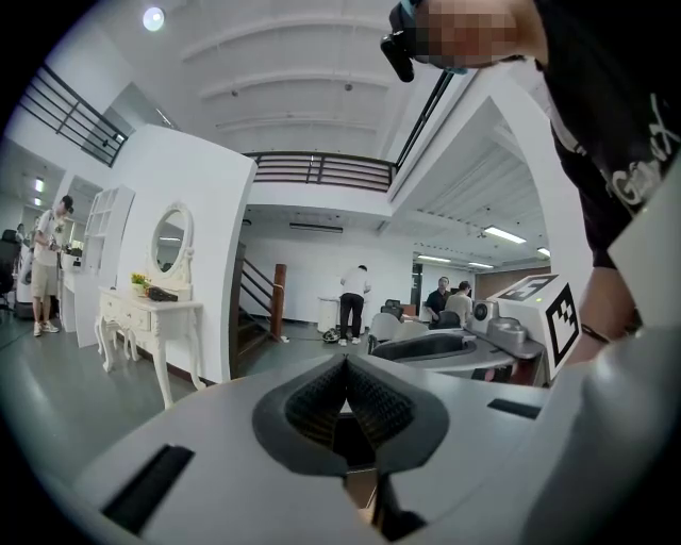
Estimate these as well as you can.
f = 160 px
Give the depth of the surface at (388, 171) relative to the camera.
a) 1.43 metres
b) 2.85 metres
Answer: b
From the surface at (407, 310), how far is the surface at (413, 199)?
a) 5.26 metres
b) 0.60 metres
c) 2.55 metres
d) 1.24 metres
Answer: c
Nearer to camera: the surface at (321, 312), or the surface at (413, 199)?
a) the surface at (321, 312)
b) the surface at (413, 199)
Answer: b
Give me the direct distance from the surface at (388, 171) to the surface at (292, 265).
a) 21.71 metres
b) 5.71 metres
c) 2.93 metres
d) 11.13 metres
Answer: c
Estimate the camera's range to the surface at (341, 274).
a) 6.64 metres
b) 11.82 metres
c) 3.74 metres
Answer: c
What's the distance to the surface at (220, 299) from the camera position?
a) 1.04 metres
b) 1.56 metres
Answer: a
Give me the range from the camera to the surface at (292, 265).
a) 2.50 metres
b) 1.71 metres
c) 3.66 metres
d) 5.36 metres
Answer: c
